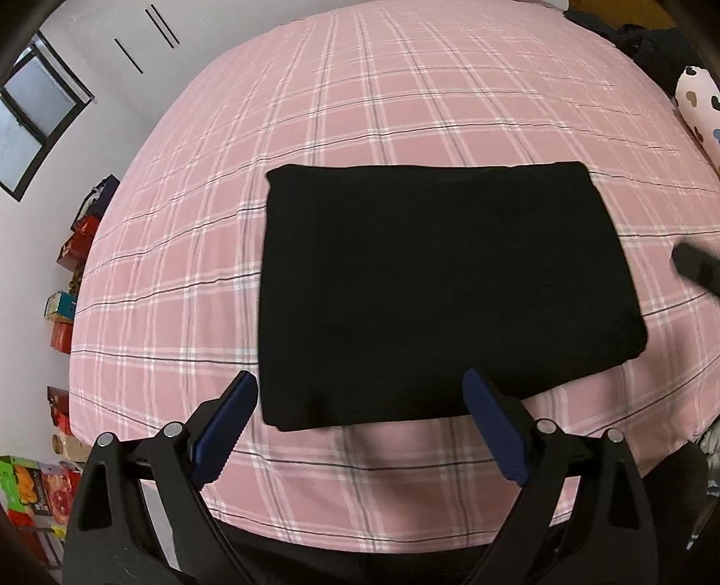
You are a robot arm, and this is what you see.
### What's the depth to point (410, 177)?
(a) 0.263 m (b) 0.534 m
(a) 0.263 m

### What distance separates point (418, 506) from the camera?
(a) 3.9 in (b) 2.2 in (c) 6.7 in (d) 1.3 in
(c) 6.7 in

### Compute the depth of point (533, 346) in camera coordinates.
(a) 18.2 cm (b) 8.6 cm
(a) 18.2 cm

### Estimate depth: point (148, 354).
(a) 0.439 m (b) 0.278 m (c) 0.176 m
(b) 0.278 m

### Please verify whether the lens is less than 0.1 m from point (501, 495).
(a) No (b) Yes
(a) No

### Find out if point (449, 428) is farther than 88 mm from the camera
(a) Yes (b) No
(a) Yes

